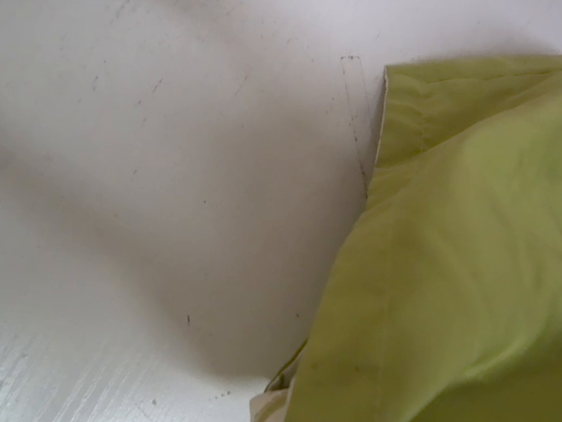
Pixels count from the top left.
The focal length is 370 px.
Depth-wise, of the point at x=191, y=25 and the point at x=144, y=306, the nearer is the point at x=144, y=306.
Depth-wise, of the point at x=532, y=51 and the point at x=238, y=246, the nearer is the point at x=238, y=246.
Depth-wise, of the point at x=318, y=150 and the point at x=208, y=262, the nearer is the point at x=208, y=262.
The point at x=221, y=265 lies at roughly 0.16 m from the camera.
